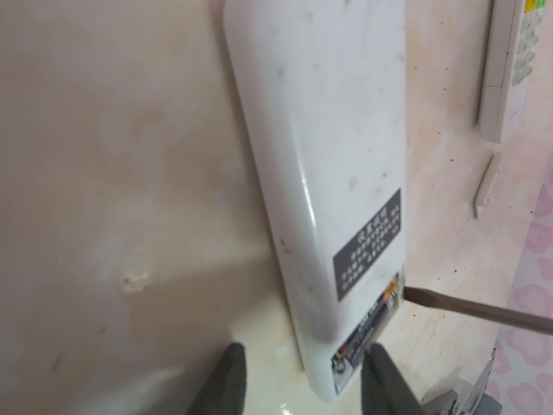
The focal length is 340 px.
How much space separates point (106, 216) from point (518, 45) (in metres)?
0.214

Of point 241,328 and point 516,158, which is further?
point 516,158

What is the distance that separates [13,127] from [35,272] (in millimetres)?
23

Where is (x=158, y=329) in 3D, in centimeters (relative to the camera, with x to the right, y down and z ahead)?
(-2.7, 2.6, 8.3)

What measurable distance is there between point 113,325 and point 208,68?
54 mm

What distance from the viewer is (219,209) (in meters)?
0.084

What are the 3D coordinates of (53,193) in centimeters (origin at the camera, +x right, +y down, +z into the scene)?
(-3.7, -0.3, 5.9)

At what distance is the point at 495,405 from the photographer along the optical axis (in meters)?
0.584

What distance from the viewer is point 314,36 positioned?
0.207ft

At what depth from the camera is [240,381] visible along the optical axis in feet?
0.294

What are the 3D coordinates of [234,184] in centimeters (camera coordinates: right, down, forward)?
(-1.0, -0.6, 8.5)

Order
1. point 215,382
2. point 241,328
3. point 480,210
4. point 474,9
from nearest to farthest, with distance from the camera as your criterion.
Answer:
point 215,382 → point 241,328 → point 474,9 → point 480,210

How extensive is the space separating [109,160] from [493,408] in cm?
72.7

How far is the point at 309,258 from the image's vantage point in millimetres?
88

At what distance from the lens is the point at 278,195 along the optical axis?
0.263 feet

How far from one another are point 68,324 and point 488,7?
0.729ft

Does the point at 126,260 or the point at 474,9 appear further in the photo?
the point at 474,9

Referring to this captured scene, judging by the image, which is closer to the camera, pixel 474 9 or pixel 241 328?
pixel 241 328

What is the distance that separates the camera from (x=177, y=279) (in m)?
0.082

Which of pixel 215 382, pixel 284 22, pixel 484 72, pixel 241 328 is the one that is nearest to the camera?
pixel 284 22

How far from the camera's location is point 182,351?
0.295 ft

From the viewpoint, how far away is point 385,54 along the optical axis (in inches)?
3.19
